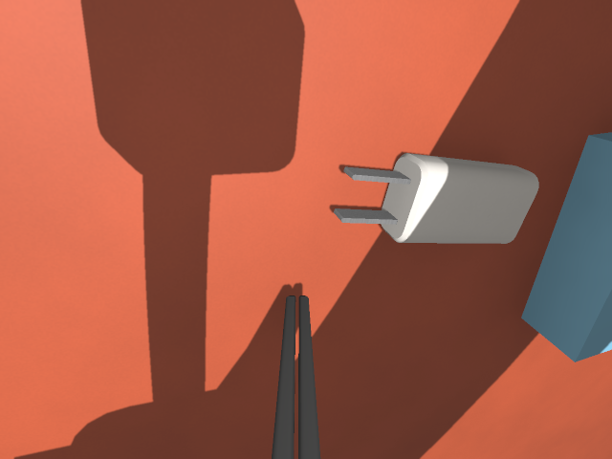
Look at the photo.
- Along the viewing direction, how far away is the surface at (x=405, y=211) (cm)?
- About 10.7 centimetres.
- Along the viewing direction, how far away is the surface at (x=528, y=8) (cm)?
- About 10.3 centimetres.
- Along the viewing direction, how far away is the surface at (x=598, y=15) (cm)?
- About 11.2 centimetres.
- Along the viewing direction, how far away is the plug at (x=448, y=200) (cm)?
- About 10.6 centimetres.
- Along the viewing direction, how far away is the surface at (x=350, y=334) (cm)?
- About 14.4 centimetres.
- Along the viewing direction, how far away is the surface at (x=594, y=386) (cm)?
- About 24.7 centimetres.
